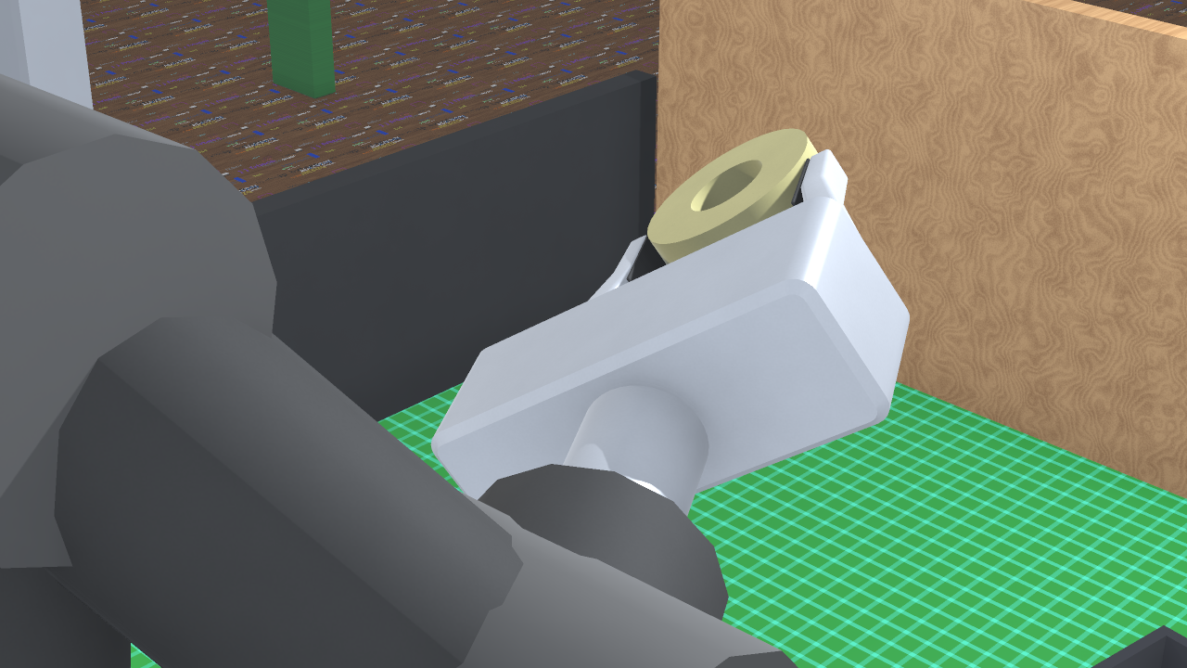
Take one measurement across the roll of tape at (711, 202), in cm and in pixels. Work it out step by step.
Real size ≈ 7.3 cm
Opposite edges: (647, 235), (815, 151)
Size in the image = √((815 − 647)² + (235 − 151)²) = 188 px
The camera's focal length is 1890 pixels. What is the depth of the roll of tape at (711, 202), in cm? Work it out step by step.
Distance = focal length × real size / size in the image = 1890 × 7.3 / 188 = 73.4 cm
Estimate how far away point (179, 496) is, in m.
0.44
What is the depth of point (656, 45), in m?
4.34
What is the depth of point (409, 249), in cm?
122.3
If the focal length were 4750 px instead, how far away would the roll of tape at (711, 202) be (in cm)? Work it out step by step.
Distance = focal length × real size / size in the image = 4750 × 7.3 / 188 = 184.4 cm
